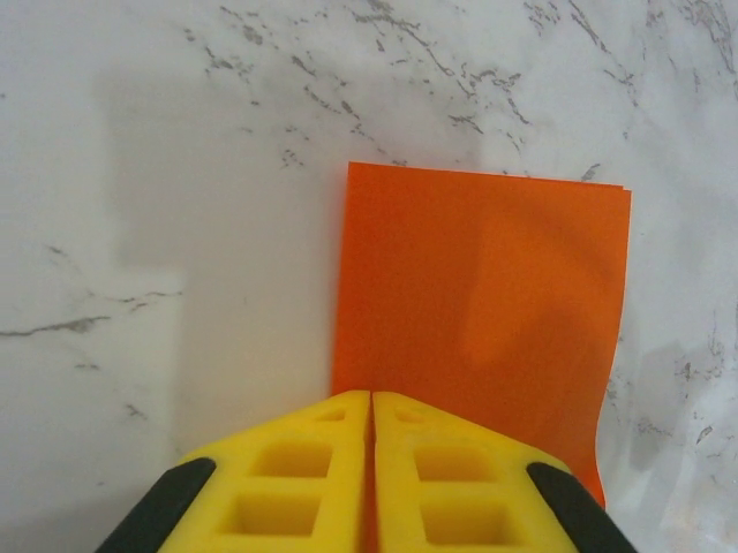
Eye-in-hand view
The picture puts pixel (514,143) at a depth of 10.6 centimetres.
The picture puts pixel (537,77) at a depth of 10.7 centimetres.
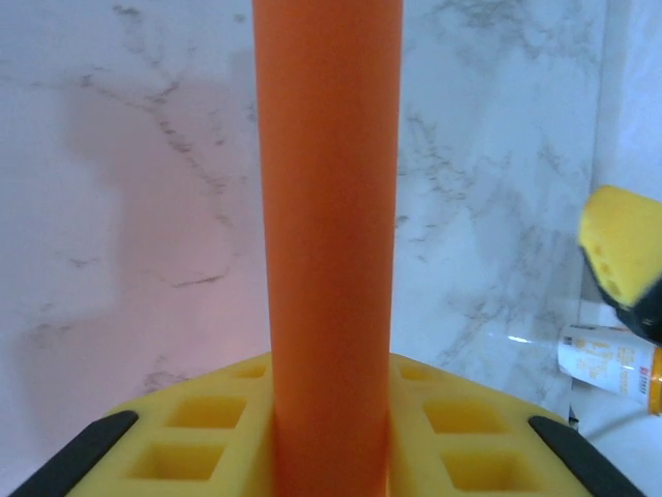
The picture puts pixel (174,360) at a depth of 14.0 centimetres.
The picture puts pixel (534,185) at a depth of 37.1 centimetres.
